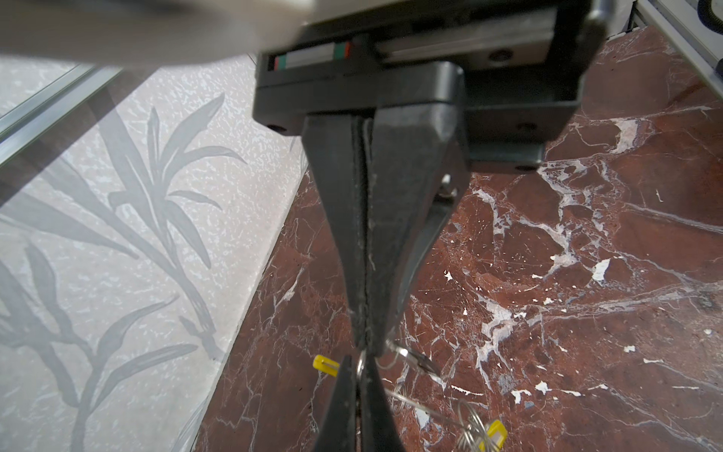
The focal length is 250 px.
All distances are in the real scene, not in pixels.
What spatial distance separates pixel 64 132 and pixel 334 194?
505 millimetres

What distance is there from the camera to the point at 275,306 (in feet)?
1.587

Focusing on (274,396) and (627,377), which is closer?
(627,377)

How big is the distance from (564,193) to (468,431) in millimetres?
293

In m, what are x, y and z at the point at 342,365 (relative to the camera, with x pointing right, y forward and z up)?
(-0.006, 0.085, -0.044)

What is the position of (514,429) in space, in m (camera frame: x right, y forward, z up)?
(0.146, 0.240, -0.181)

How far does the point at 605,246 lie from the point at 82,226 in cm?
67.6

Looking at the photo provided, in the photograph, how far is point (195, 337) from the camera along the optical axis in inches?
18.46

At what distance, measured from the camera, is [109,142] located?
1.306 ft

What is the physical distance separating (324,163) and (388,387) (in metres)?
0.313

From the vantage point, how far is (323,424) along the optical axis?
63 millimetres

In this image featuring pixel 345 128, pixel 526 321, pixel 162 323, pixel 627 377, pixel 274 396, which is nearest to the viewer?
pixel 345 128

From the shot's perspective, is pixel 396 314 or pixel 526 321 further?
pixel 526 321

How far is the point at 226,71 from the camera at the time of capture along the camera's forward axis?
0.586 m

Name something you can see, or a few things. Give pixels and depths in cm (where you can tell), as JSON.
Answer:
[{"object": "keyring", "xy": [360, 362]}, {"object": "yellow label tag", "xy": [494, 430], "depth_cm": 24.4}, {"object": "small metal key", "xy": [420, 358]}]

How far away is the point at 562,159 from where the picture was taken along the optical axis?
0.359 m

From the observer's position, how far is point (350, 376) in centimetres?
8.0

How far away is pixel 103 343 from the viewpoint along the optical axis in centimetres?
36.8
